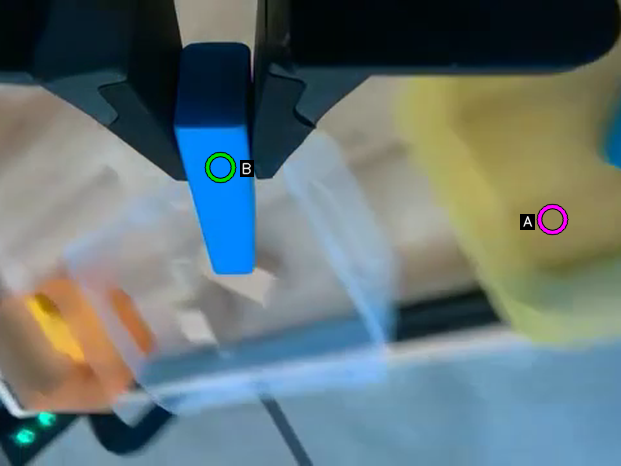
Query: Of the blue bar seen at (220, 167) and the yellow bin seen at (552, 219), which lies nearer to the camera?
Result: the blue bar
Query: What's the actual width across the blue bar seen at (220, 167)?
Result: 1.5 centimetres
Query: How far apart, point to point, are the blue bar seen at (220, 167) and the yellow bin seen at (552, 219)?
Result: 19.7 centimetres
